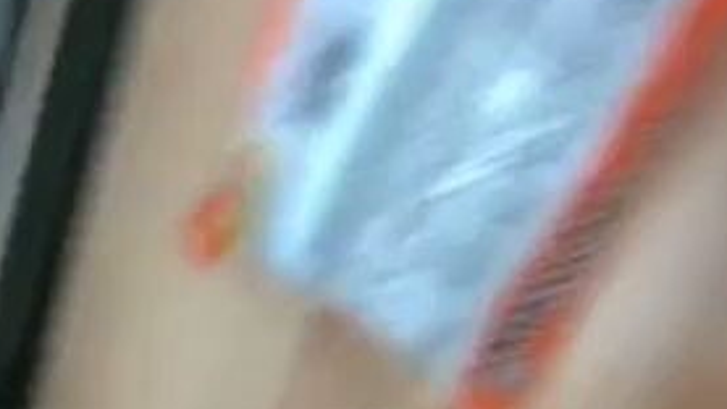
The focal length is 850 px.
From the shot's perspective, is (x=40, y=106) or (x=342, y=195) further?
(x=40, y=106)

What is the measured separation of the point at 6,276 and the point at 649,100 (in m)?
0.23

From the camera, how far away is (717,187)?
0.761ft

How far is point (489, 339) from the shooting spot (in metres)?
0.23

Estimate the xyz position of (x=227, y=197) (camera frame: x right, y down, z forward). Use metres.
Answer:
(-0.046, -0.002, 0.281)

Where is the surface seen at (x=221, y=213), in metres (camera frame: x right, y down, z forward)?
(-0.048, 0.003, 0.281)

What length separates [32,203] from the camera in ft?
1.04

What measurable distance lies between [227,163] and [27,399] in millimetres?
123

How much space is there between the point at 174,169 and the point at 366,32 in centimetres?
10.1

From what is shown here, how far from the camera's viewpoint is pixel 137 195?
0.999 feet

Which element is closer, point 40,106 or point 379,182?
point 379,182

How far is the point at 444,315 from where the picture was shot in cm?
22.2

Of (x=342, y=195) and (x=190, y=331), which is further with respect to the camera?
(x=190, y=331)

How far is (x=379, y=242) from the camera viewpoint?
0.22 m

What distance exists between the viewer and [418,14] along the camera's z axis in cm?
22.5

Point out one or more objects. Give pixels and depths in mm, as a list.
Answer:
- silvery packet (476, 124): 219 mm

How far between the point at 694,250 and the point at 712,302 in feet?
0.05

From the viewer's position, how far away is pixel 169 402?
287mm
